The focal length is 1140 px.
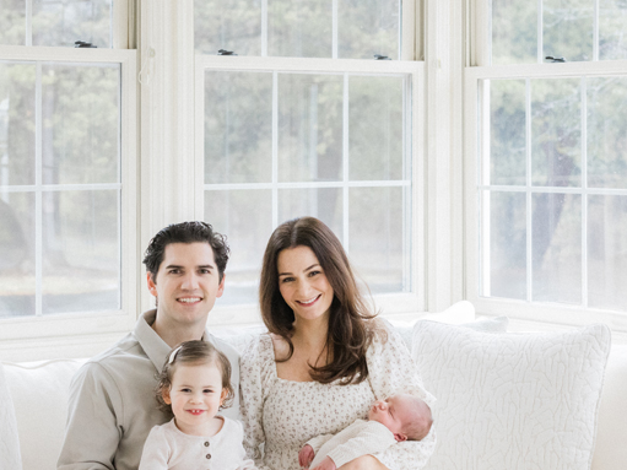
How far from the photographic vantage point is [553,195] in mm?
4180

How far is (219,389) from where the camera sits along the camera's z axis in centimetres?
250

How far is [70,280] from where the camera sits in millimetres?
3843

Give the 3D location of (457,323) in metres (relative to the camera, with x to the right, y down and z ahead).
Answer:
(0.47, 0.29, 3.70)

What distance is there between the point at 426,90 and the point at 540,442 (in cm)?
184

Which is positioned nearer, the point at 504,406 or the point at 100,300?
the point at 504,406

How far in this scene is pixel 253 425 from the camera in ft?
9.18

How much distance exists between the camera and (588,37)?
4.05 metres

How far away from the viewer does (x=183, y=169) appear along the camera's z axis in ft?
13.0

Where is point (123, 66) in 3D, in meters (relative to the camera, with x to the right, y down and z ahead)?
(-0.64, -0.56, 3.89)

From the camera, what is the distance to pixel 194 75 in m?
3.99

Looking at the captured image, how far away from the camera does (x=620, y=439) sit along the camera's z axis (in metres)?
3.03

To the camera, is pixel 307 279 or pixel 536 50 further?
pixel 536 50

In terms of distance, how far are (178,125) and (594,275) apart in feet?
5.12

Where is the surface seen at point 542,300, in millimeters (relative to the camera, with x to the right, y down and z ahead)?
(854, 242, 4226)

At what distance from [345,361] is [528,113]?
180cm

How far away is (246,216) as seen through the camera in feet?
13.5

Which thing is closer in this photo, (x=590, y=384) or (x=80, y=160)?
(x=590, y=384)

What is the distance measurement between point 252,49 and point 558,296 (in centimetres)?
143

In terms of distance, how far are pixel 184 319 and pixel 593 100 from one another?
6.57 ft

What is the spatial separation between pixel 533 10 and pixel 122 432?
243 centimetres
